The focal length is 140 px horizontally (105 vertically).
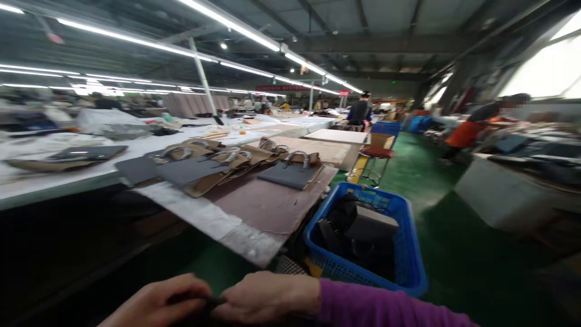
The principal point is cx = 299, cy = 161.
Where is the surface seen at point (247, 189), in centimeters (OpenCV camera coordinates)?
(-20.7, 14.7, 56.6)

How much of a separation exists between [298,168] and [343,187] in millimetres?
648

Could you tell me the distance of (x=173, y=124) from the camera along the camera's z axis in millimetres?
1733

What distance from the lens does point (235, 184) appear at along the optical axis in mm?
606

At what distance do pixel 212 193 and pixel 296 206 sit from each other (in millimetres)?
329

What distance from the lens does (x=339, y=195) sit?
1.211 m

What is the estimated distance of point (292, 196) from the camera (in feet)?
1.730

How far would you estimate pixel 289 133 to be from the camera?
1847mm

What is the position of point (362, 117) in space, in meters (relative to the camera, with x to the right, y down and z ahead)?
(1.232, -1.142, 2.773)

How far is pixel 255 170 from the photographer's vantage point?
0.724m

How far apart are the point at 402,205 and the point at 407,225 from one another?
19.8cm

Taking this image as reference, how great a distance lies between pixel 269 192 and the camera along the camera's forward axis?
0.549 m

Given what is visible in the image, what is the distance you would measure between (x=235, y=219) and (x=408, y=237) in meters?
0.909

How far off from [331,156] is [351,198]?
0.577 m

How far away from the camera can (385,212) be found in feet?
3.766

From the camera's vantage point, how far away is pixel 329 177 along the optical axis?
2.236 feet

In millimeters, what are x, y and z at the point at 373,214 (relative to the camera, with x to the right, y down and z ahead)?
(422, 400, 805)
